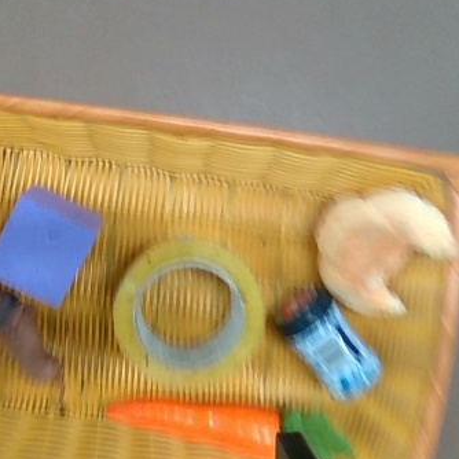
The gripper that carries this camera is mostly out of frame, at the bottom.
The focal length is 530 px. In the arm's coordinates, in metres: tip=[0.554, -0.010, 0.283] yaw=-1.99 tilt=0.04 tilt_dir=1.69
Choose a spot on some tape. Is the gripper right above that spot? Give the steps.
Tape: pixel (188, 307)
Going straight down, the gripper lands at: (147, 285)
Offset right in the picture ≈ 0.032 m
Offset up in the picture ≈ -0.027 m
Picture right, in the arm's axes = (cos(yaw), sin(yaw)) = (cos(-1.99), sin(-1.99)) = (-0.407, -0.913)
Picture up, in the arm's axes = (-sin(yaw), cos(yaw)) = (0.913, -0.407)
Move = offset right · picture right + offset up · picture up = 0.032 · (-0.407, -0.913) + (-0.027) · (0.913, -0.407) = (-0.038, -0.018) m
Goal = tip + move = (0.554, -0.010) + (-0.038, -0.018) = (0.516, -0.028) m
Length of the move = √((-0.038)² + (-0.018)²) = 0.042 m
Lined up (within 0.02 m)? 0.042 ≥ 0.02, so no
